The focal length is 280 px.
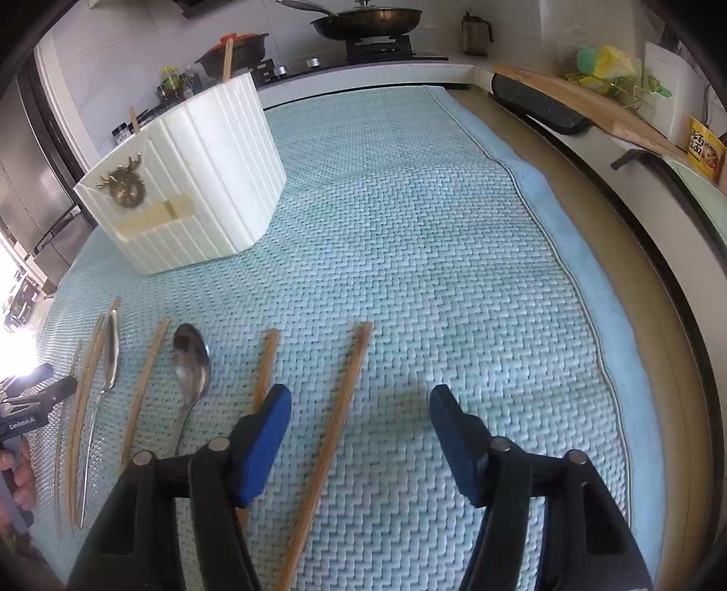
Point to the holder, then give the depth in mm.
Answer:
(196, 181), 143 mm

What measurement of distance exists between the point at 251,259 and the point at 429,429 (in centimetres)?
17.0

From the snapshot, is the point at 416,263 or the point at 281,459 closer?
the point at 281,459

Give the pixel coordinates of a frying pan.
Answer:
(363, 20)

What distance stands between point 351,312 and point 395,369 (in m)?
0.043

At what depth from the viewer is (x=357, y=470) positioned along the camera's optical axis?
4.36 inches

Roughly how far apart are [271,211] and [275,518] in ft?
0.721

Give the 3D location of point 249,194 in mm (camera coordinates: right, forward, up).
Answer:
(-81, 181, 88)

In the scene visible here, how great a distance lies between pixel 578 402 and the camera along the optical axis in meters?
0.105

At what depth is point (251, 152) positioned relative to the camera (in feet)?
0.578

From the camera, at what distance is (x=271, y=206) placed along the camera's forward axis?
21.5cm

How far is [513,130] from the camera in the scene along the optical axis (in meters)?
0.279

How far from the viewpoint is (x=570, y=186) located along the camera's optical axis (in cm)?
20.0

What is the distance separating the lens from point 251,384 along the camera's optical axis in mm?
142

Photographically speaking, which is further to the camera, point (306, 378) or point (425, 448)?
point (306, 378)

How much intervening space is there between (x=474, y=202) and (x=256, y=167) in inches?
6.88

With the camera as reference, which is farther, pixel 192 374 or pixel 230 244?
pixel 230 244

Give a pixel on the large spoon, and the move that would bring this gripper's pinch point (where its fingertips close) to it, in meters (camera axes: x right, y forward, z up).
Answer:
(192, 358), offset (-0.094, 0.005, 0.012)

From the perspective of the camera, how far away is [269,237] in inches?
8.38

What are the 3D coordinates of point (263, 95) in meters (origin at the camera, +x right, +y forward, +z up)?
(-0.209, 0.446, 0.479)
